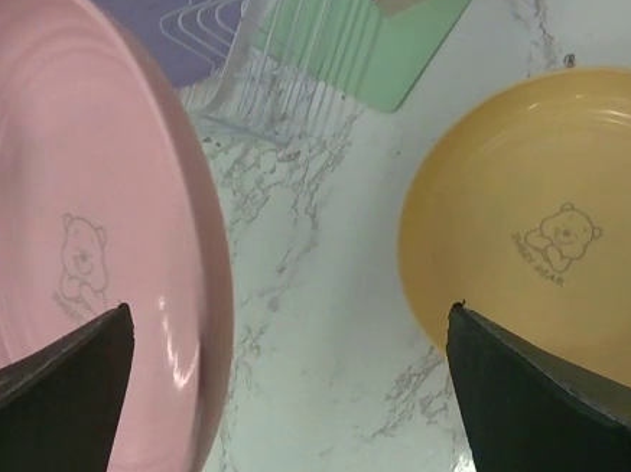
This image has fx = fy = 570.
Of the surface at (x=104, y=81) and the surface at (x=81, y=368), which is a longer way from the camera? surface at (x=104, y=81)
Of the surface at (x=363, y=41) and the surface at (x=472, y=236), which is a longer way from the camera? surface at (x=363, y=41)
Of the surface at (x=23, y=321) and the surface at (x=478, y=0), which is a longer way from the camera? surface at (x=478, y=0)
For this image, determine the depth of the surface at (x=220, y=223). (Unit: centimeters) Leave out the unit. 14.7
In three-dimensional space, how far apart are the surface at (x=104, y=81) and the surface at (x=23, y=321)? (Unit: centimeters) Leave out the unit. 11.8
